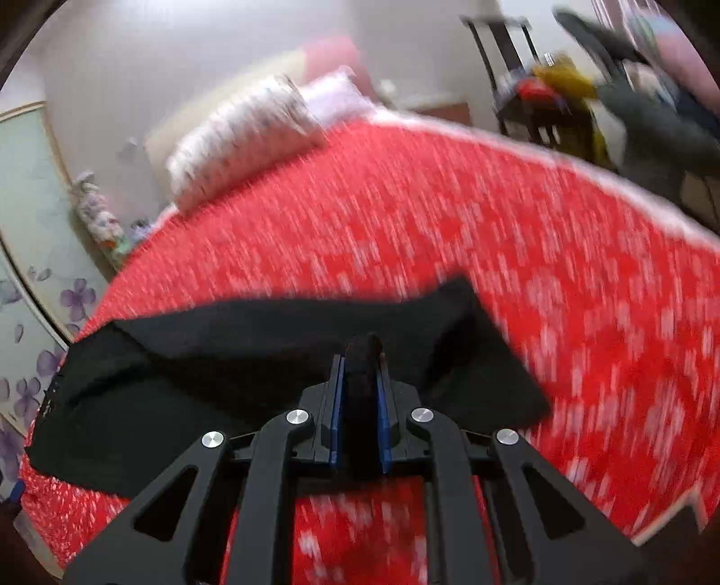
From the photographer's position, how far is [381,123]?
1.022 metres

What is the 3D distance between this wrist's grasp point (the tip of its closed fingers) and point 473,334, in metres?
0.074

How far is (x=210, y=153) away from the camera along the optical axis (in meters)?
0.849

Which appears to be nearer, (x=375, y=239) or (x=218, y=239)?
(x=375, y=239)

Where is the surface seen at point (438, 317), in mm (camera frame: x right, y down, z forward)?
(50, 16, 171)

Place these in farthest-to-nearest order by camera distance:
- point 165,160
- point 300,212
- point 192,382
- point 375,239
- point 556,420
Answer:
point 165,160 → point 300,212 → point 375,239 → point 192,382 → point 556,420

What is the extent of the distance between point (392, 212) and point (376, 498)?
0.319 metres

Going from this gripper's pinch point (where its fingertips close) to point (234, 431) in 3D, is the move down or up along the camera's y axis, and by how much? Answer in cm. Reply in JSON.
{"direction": "down", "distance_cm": 6.5}

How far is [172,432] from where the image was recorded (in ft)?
0.595

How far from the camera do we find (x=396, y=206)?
14.22 inches

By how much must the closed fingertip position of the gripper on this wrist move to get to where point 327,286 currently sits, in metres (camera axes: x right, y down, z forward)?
(-0.034, -0.042, 0.149)

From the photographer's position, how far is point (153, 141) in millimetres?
1241

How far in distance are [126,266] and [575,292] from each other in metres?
1.375

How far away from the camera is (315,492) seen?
0.125m

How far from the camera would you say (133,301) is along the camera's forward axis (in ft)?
1.743

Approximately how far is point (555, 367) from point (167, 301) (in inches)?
21.86

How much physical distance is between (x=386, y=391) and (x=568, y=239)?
9.26 inches

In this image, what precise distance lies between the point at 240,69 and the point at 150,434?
1866 mm

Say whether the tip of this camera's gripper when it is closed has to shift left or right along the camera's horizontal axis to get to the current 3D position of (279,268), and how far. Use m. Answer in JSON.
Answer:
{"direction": "left", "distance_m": 0.103}

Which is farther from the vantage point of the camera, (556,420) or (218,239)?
(218,239)

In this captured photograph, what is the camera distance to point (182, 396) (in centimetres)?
20.5

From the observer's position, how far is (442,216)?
0.305 metres

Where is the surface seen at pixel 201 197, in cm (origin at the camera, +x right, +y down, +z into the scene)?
(-62.9, -37.7, 92.7)

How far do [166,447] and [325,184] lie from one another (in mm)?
549

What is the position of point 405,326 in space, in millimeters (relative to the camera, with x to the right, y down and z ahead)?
(29, 22, 175)

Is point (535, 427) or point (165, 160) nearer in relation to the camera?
point (535, 427)

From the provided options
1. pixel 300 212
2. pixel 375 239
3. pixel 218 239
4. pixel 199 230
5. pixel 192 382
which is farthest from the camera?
pixel 199 230
